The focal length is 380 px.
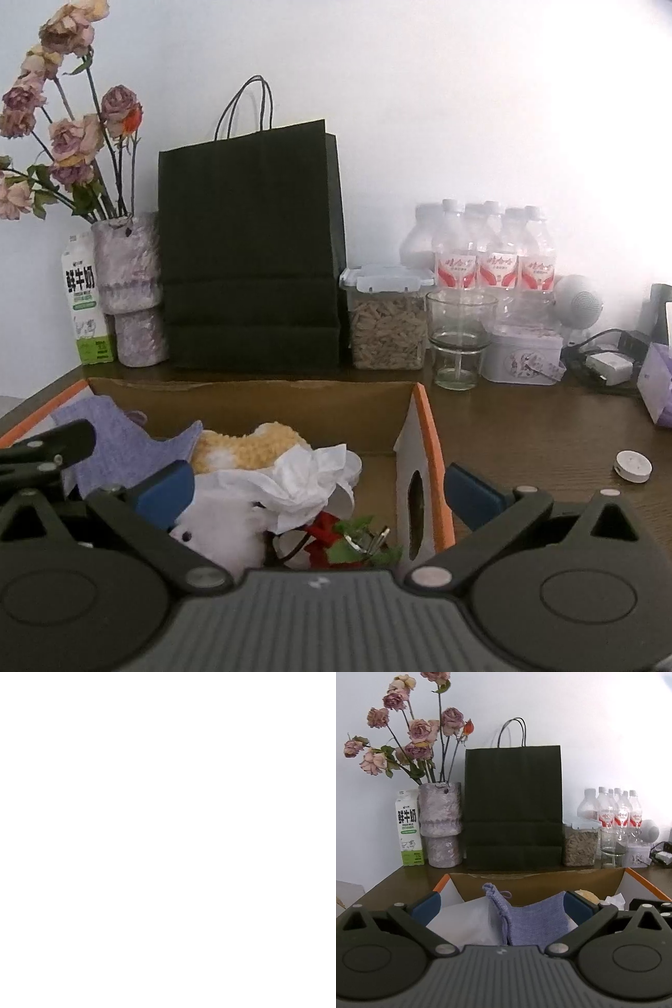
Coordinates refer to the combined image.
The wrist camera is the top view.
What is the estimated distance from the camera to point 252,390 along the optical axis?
31.8cm

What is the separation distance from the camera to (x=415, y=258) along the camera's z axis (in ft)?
1.818

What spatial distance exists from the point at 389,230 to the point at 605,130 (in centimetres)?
42.1

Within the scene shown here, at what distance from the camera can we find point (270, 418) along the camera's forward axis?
12.79 inches

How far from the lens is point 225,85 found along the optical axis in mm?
513

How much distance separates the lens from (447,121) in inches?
19.40

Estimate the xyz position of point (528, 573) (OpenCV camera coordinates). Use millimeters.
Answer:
(32, 38, 49)

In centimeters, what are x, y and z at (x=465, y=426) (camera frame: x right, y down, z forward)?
(13.4, 9.0, 37.0)

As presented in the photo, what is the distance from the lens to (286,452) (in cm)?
23.2

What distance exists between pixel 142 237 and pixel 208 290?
0.141 m

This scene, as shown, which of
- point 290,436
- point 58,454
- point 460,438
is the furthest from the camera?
point 460,438

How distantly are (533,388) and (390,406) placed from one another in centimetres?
24.2

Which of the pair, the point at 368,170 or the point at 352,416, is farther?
the point at 368,170

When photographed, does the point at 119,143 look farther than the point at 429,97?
No

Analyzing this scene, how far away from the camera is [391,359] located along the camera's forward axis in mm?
506

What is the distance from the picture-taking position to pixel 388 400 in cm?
30.9

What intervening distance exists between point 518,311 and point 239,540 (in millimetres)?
474
